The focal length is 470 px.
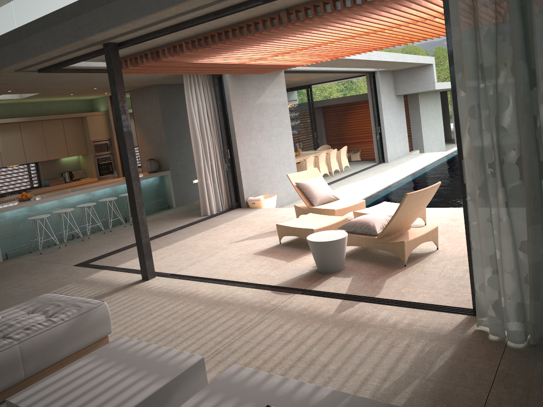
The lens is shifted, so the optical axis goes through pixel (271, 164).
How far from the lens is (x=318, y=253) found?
526 cm

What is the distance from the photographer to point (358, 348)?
11.5 feet

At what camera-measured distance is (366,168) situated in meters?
15.8

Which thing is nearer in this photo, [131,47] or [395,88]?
[131,47]

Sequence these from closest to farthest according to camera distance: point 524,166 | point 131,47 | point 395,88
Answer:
point 524,166
point 131,47
point 395,88

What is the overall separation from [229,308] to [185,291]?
865 mm

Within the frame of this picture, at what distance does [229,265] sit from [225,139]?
4.24 m

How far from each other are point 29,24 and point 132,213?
9.69 ft

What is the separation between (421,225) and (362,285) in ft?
7.68

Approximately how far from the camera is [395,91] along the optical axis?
17.6 meters

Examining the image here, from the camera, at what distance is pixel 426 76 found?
1690 centimetres

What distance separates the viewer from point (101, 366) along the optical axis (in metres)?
3.26

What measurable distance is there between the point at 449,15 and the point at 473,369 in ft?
8.34

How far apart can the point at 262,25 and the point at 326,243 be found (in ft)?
8.33

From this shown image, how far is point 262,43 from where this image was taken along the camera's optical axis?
6.01 meters

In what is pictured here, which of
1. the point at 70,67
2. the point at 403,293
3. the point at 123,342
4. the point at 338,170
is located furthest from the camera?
the point at 338,170

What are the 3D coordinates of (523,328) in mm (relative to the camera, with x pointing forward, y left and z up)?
(3248, -1748, -1142)

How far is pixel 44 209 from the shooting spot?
883 centimetres

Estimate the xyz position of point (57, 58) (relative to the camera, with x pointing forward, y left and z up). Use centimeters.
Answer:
(601, 275, 136)

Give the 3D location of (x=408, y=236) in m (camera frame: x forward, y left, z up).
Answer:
(5.49, -1.60, -0.84)

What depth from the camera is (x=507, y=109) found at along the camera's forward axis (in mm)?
3253

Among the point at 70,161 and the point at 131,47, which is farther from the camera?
the point at 70,161
